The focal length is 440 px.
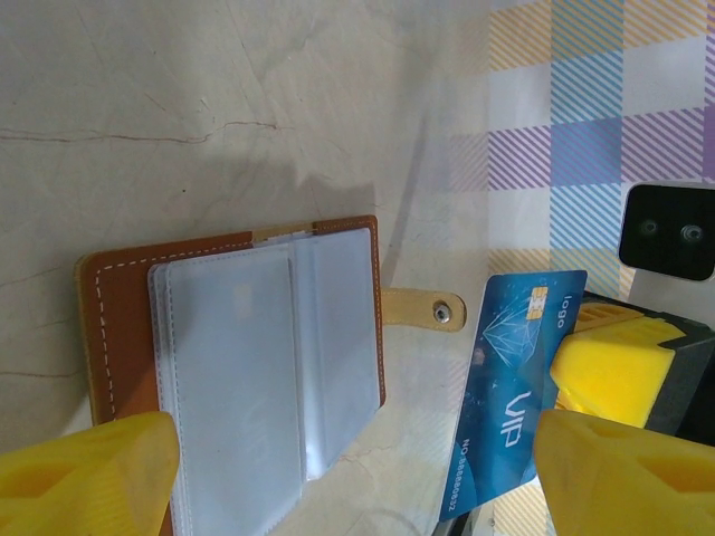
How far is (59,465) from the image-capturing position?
7.0 cm

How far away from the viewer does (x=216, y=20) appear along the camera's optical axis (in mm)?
133

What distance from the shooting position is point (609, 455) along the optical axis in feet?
0.230

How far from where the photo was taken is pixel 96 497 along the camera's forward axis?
0.066m

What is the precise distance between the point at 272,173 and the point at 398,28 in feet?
0.573

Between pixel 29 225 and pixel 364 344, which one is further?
pixel 364 344

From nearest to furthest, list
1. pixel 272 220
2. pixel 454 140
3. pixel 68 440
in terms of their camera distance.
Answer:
1. pixel 68 440
2. pixel 272 220
3. pixel 454 140

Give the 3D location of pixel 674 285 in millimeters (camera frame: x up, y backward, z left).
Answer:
(-7, -202, -150)

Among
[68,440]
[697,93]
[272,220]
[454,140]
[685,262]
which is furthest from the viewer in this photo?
[697,93]

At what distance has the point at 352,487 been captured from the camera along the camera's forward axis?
22.4 centimetres

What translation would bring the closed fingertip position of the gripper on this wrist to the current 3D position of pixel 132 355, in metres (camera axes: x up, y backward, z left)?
(0.015, -0.007, 0.051)

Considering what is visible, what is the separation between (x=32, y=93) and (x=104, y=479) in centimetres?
7.6

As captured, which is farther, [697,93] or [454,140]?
[697,93]

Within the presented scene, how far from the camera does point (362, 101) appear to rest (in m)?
0.228

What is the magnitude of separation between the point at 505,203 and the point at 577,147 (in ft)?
0.395

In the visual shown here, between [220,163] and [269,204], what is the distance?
0.027 m

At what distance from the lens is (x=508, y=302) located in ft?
0.427

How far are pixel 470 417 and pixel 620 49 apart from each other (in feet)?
2.135

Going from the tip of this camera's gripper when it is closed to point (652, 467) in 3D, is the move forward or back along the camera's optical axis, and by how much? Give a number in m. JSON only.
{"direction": "back", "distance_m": 0.023}

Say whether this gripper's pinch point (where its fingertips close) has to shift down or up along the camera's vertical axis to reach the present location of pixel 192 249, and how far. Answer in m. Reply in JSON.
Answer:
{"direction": "up", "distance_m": 0.041}

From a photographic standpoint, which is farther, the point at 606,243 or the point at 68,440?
the point at 606,243

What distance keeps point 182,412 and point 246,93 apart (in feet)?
0.335

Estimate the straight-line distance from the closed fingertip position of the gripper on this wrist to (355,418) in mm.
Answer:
116

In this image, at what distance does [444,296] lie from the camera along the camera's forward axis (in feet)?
0.739

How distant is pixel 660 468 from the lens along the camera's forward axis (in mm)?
71

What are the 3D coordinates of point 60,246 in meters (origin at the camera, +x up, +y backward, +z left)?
(0.005, -0.093, 0.062)

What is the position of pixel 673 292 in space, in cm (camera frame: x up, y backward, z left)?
(-1.1, -20.3, -15.0)
